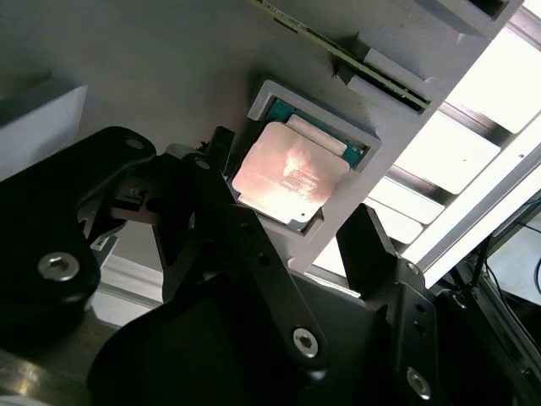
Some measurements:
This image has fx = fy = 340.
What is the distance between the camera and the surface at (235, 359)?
It's about 6.2 centimetres away.

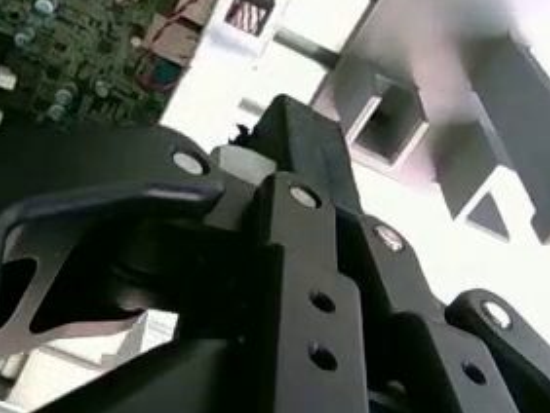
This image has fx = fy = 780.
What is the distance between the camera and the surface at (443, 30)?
It's about 36.7 centimetres away.

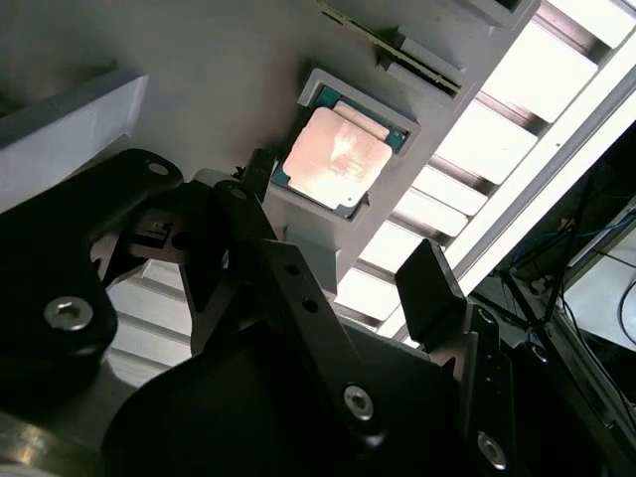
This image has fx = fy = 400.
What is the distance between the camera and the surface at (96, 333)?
It's about 5.9 centimetres away.

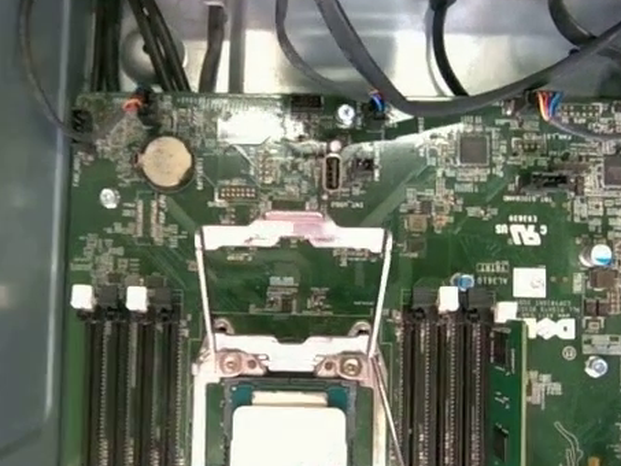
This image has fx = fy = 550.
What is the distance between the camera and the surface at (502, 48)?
It's about 24.5 centimetres away.

